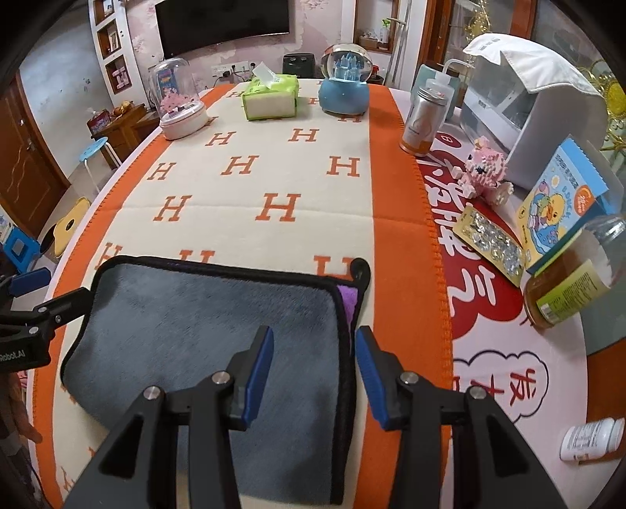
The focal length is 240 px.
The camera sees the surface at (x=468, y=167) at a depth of 27 centimeters.
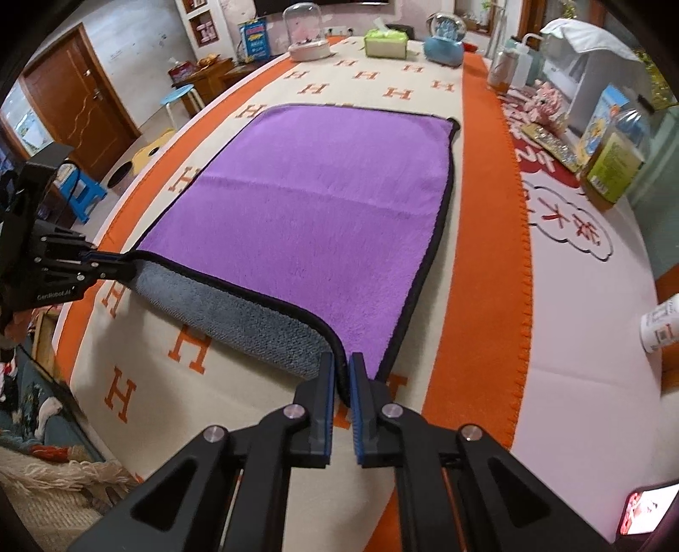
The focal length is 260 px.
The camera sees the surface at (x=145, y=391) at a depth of 17 centimeters.
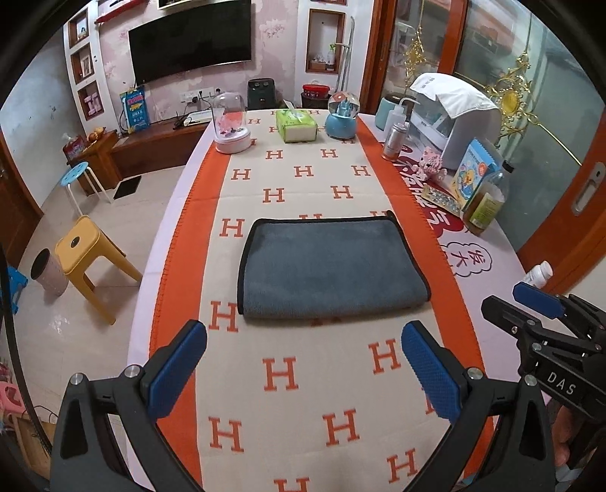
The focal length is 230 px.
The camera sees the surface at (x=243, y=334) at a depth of 31 centimeters.
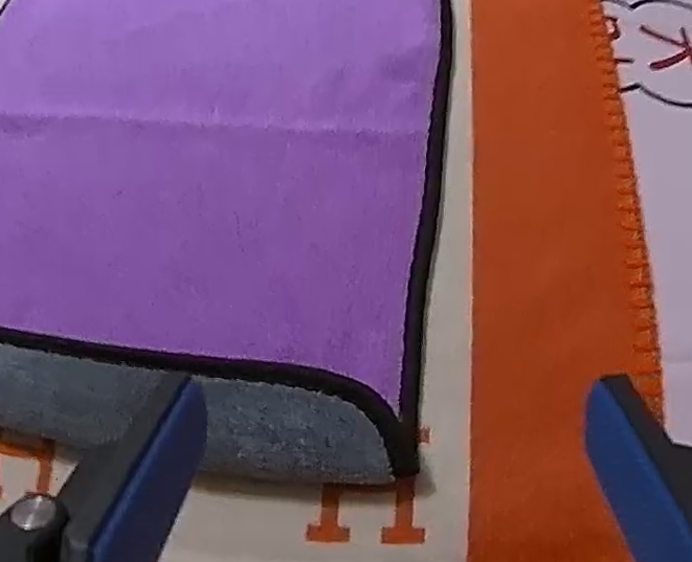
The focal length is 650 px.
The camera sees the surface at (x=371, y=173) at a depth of 28 centimeters.
